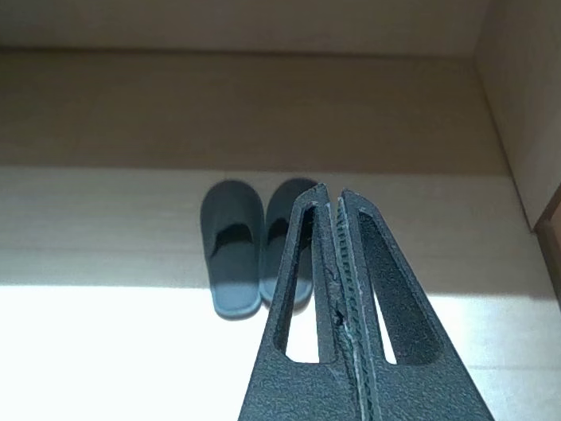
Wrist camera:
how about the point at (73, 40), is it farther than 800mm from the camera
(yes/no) yes
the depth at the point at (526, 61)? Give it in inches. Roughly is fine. 37in
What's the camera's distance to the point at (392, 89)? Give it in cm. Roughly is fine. 115cm
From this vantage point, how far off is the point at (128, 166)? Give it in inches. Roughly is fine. 40in
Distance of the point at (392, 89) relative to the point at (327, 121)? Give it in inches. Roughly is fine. 7in
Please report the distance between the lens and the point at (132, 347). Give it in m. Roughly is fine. 0.78m
